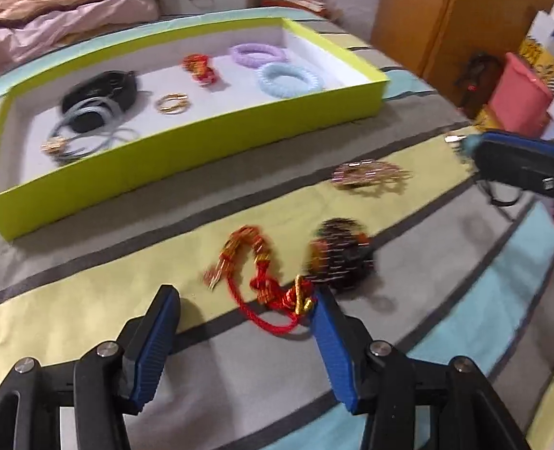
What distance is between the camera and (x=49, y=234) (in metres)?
0.124

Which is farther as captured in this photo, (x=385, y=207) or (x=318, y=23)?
(x=318, y=23)

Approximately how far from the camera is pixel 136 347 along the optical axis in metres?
0.074

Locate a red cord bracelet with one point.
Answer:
(263,280)

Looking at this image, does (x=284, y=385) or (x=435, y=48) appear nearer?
(x=284, y=385)

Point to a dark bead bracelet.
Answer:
[340, 256]

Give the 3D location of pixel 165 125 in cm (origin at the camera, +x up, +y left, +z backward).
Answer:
(6.5, 7.3, -17.8)

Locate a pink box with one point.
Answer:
(521, 101)

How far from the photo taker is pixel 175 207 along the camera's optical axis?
0.480ft

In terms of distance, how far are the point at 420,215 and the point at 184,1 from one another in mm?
1236

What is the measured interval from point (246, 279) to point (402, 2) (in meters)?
1.275

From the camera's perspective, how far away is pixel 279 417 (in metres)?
0.099

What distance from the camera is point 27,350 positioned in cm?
9.0

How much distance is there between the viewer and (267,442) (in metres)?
0.092

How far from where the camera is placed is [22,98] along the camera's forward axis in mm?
166

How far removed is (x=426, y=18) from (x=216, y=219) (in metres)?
0.990

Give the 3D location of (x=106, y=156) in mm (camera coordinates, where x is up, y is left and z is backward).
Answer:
(32, 79, -119)

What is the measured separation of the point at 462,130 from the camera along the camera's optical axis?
237 mm

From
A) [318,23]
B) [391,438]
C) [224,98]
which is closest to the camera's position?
[391,438]

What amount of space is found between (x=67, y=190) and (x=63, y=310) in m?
0.059

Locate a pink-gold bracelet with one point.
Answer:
[370,177]
